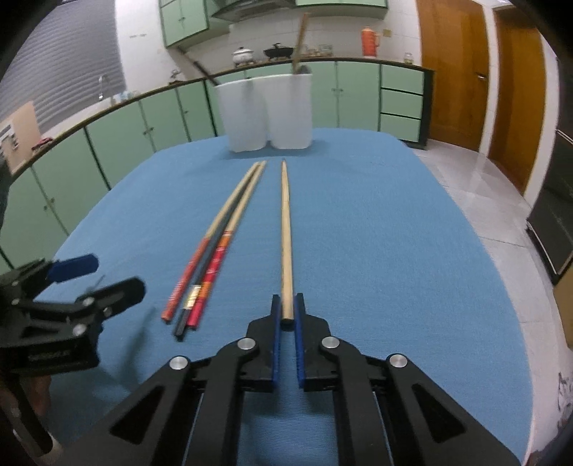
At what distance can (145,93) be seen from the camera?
1.11 metres

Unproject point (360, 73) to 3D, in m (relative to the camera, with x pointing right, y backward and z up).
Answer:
(0.607, -1.329, 1.404)

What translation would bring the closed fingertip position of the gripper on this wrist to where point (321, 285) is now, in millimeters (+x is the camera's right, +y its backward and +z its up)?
(21, -12, 10)

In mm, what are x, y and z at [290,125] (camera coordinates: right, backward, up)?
(6, -296, 178)

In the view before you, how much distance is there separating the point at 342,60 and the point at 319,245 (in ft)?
6.32

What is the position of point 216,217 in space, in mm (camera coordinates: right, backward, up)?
(-69, -204, 26)

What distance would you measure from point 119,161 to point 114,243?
1428 mm

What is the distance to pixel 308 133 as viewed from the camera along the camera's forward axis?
1.024 feet

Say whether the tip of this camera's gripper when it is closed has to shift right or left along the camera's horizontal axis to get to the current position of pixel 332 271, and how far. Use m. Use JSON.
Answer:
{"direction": "right", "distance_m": 0.030}

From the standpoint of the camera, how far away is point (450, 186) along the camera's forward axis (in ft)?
3.76

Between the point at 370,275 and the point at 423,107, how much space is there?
6.610 ft

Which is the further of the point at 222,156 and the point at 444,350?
the point at 222,156

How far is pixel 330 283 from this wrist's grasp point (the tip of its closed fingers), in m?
0.03

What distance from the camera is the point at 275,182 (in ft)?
0.81

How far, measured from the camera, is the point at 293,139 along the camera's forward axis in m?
0.32

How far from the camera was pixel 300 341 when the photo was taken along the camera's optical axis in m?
0.08

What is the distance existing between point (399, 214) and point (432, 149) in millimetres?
2152

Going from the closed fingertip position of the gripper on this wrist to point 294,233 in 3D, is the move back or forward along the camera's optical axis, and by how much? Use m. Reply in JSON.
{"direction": "forward", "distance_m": 0.052}

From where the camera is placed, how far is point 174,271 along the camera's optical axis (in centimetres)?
16.3

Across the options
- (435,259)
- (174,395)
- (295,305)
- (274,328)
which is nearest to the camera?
(174,395)

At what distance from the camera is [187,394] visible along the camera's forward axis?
0.05 m

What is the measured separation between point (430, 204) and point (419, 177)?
64 millimetres

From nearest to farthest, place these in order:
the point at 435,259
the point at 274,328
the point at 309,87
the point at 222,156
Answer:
the point at 274,328
the point at 435,259
the point at 309,87
the point at 222,156

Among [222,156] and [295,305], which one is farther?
[222,156]

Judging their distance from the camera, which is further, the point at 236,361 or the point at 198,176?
the point at 198,176

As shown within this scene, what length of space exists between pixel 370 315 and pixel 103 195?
63.62 inches

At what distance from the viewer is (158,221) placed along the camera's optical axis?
222mm
